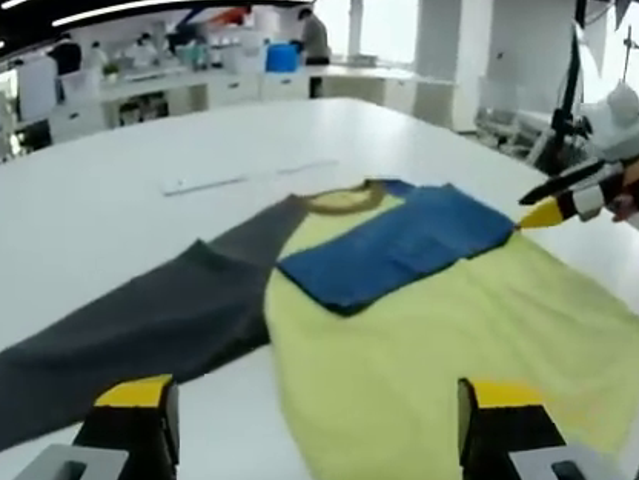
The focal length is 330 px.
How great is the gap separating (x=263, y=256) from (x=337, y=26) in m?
6.95

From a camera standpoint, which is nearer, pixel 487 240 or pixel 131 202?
pixel 487 240

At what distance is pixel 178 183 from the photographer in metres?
0.45

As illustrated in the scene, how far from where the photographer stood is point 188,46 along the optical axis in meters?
4.64

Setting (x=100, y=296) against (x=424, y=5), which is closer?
(x=100, y=296)

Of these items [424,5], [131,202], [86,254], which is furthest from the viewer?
[424,5]

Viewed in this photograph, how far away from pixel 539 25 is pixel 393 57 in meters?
2.68

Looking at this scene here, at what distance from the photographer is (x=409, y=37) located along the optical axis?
4621 mm

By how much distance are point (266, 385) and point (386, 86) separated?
3012mm

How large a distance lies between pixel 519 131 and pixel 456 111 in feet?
5.85

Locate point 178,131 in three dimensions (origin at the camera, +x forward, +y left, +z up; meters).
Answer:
(0.717, 0.343, 0.266)

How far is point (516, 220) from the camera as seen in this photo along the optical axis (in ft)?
1.31

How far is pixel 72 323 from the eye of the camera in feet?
0.70

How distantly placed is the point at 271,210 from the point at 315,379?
0.23 meters

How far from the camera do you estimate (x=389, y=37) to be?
16.294 feet

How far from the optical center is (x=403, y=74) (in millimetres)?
3161

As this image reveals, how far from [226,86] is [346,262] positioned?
220.3cm

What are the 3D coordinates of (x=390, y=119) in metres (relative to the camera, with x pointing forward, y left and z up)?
(0.878, -0.205, 0.346)

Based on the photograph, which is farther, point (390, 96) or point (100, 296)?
point (390, 96)

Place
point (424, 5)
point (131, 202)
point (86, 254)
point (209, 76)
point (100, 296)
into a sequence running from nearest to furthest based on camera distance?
point (100, 296), point (86, 254), point (131, 202), point (209, 76), point (424, 5)

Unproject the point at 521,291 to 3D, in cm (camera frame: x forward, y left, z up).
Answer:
(27.5, -19.9, -5.0)

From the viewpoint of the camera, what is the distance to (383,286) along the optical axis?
0.895 feet

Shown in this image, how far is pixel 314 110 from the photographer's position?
0.93m
